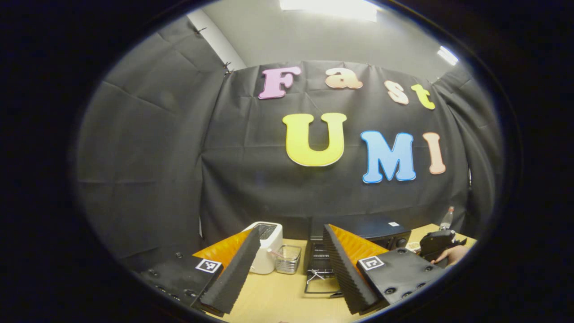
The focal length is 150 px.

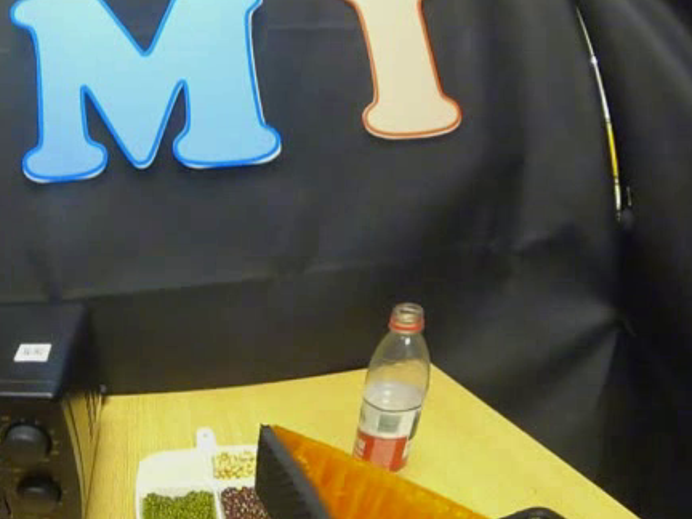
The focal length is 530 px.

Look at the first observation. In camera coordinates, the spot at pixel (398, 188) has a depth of 60.8 centimeters.
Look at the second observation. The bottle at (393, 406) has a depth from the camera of 46.5 centimeters.
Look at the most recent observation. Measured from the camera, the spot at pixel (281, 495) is 12.5 centimeters away.
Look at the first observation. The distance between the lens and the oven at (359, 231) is 38.0 centimeters.
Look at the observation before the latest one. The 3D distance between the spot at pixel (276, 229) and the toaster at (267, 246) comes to 14.2 centimeters.
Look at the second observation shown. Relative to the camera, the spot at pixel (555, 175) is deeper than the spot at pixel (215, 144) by 23.3 centimeters.
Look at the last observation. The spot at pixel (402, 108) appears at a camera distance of 74.6 centimeters.
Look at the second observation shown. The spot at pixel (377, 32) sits 71.6 centimeters from the camera.
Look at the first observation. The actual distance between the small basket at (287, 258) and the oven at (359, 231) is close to 25.6 centimeters.
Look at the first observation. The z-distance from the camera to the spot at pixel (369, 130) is 70.4 centimeters.
